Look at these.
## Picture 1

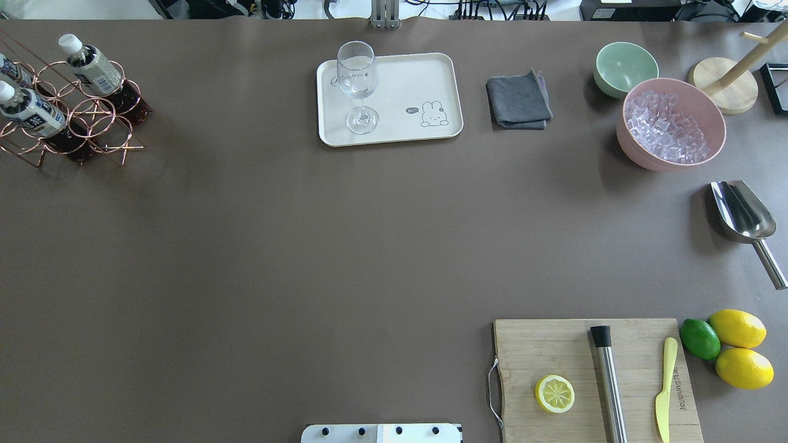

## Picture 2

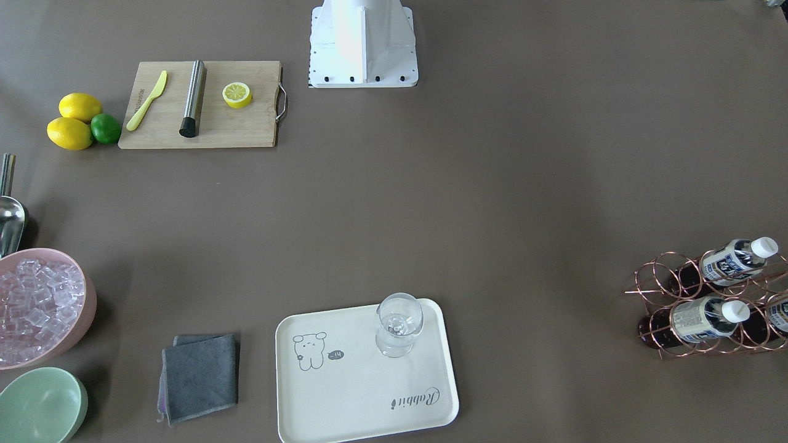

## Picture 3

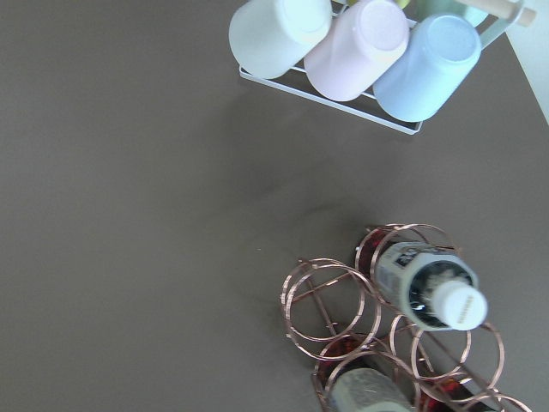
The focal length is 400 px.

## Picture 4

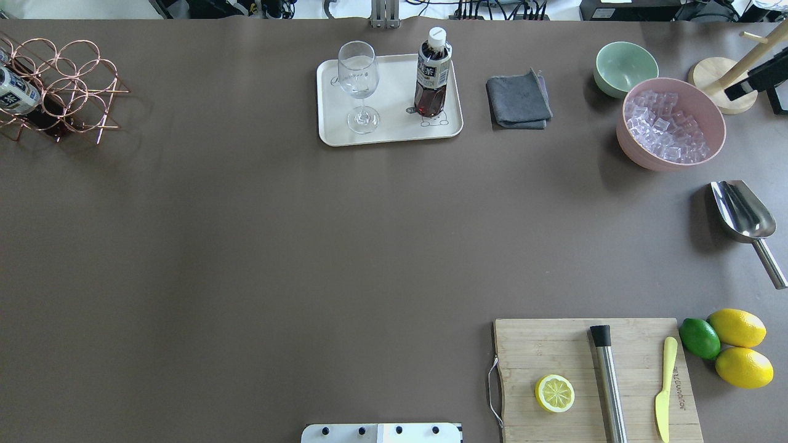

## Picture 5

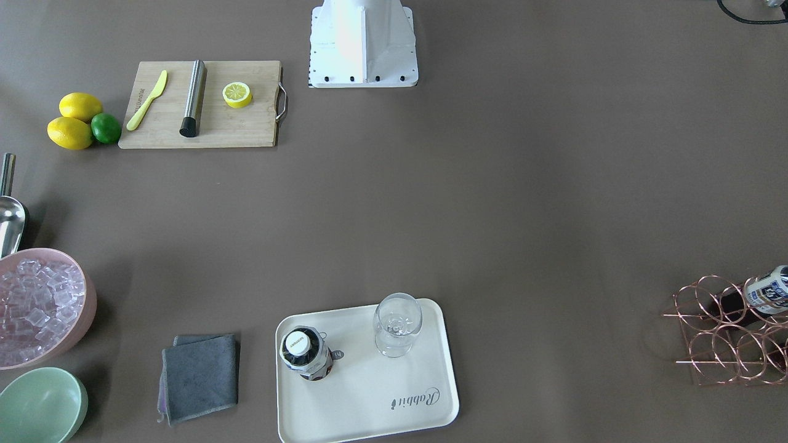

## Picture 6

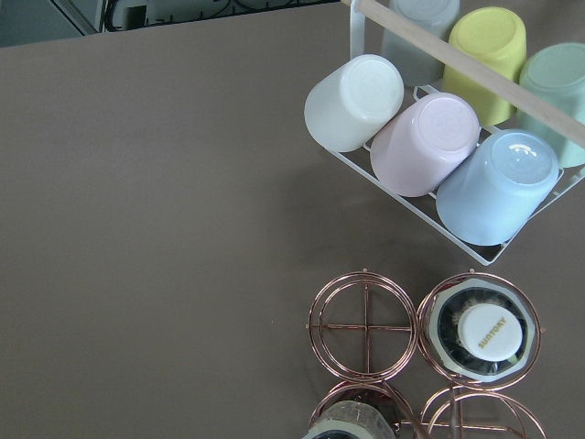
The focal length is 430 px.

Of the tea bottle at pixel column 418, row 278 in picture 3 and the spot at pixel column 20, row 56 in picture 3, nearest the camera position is the tea bottle at pixel column 418, row 278 in picture 3.
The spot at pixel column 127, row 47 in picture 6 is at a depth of 59.6 cm.
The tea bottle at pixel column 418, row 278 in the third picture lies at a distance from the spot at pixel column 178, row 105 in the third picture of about 33.4 cm.
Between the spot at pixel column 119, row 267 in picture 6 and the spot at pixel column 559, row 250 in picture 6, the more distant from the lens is the spot at pixel column 119, row 267 in picture 6.
